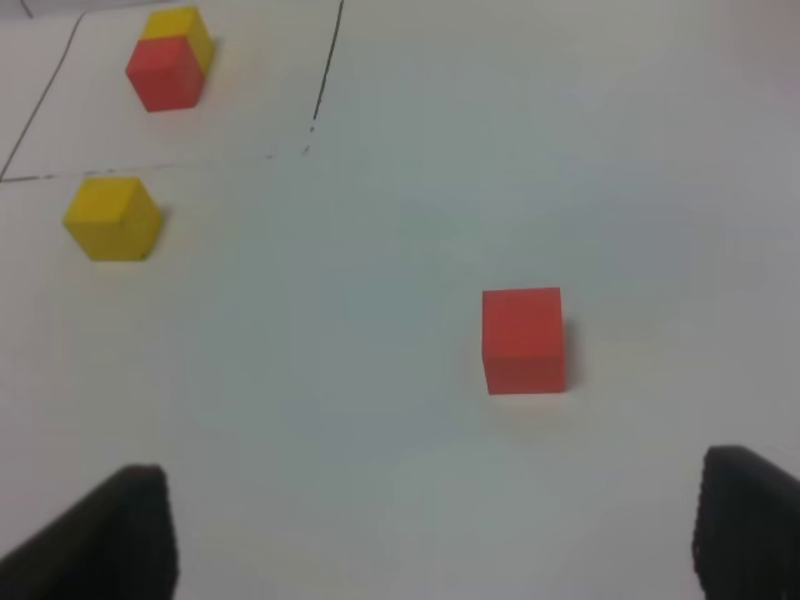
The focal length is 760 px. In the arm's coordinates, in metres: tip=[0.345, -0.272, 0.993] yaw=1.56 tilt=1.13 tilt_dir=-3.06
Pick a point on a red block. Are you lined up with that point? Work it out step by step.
Red block: at (524, 341)
Where the gripper would land if lowered vertically: below the picture
Gap right in the picture: about 0.028 m
Gap up in the picture: about 0.173 m
Picture right, in the arm's axes = (cos(yaw), sin(yaw)) = (cos(1.56), sin(1.56)) = (0.011, 1.000)
Picture up, in the arm's axes = (-sin(yaw), cos(yaw)) = (-1.000, 0.011)
Move = gap right * picture right + gap up * picture up = 0.028 * (0.011, 1.000) + 0.173 * (-1.000, 0.011) = (-0.173, 0.030) m
Target = tip + move = (0.345, -0.272) + (-0.173, 0.030) = (0.172, -0.242) m
Distance to move = sqrt((-0.173)^2 + 0.030^2) = 0.176 m
Lined up (within 0.02 m)? 0.176 >= 0.02, so no
